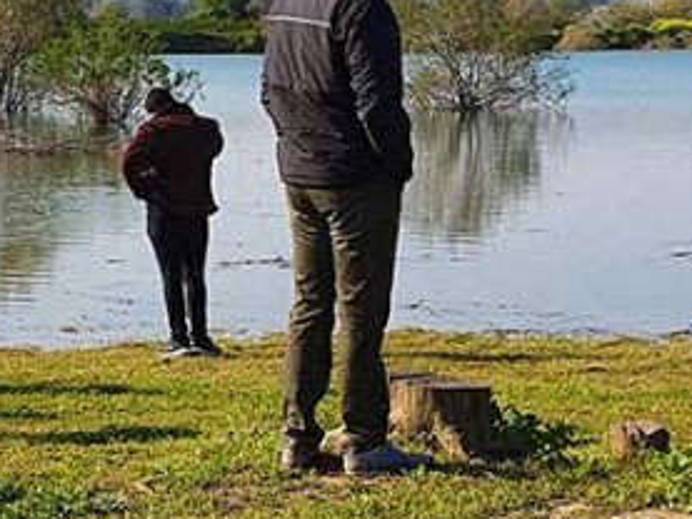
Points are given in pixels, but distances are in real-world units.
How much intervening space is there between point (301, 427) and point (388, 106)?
1271mm

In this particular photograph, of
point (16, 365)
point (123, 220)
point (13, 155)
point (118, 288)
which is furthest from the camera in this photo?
point (13, 155)

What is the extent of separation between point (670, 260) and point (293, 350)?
1500 cm

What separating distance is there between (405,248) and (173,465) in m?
15.2

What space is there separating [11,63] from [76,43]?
139 inches

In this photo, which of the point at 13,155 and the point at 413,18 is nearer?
the point at 13,155

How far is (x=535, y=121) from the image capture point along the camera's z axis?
48529 mm

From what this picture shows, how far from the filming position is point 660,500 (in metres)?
6.74

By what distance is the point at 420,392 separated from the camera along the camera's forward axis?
758cm

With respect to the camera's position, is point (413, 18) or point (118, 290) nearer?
point (118, 290)

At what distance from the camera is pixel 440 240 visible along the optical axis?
23.6 m

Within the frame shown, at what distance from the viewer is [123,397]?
11.1 meters

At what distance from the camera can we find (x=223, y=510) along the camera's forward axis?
22.3 ft

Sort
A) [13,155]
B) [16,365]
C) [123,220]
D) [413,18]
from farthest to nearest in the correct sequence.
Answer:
[413,18] > [13,155] > [123,220] > [16,365]

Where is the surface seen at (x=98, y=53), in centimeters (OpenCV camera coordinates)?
(-498, -415, 4143)

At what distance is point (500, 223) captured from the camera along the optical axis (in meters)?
25.7

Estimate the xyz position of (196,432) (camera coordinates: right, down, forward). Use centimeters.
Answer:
(-68, 79, 940)

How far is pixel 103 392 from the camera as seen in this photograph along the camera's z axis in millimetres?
11316

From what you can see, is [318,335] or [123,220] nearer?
[318,335]

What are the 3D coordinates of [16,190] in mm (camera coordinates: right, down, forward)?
(-4837, -1008, 30217)

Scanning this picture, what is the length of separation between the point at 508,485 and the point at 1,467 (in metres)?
2.51

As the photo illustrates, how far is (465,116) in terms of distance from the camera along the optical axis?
167ft

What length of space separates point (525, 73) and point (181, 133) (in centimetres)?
4130
